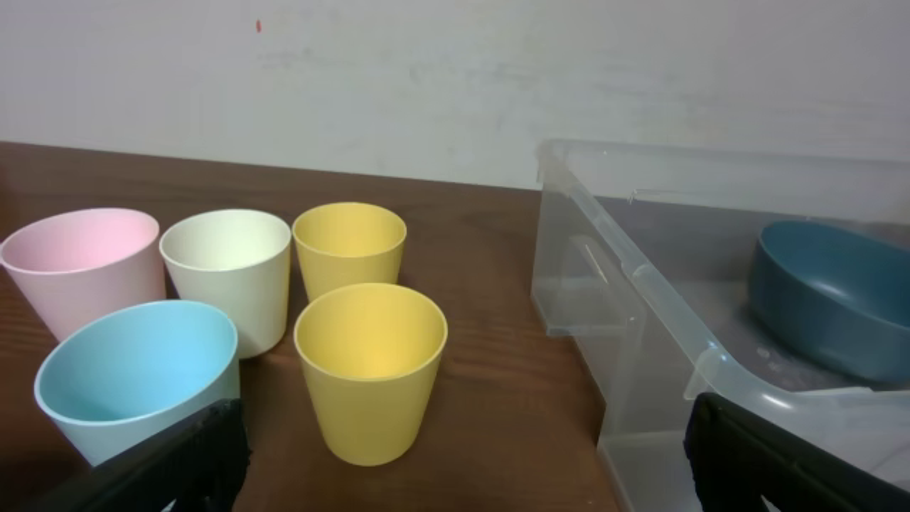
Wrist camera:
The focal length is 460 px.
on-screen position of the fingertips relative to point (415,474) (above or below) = above
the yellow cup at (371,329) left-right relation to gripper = left
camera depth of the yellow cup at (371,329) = 27 centimeters
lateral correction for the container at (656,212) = right
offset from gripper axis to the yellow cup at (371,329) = 5 centimeters left and 9 centimeters down
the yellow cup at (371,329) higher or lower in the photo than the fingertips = higher
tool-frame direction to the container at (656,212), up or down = down
